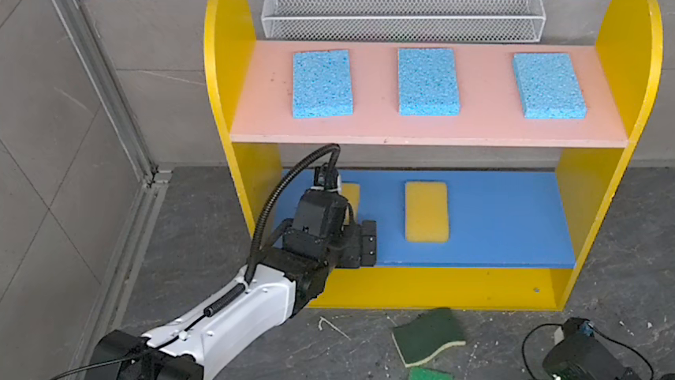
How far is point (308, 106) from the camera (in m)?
0.71
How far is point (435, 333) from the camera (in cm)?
96.6
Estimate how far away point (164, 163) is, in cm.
125.5
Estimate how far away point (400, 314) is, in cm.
100.4
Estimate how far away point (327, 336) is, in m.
0.98
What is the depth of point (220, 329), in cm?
53.3
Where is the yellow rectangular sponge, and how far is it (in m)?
(427, 207), 0.949 m
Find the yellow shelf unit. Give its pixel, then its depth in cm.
(483, 180), 99.0 cm
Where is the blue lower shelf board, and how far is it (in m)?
(496, 218), 0.947 m
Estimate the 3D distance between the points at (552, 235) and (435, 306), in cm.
23.4
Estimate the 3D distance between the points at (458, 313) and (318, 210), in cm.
40.7
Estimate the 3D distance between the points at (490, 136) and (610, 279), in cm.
50.0
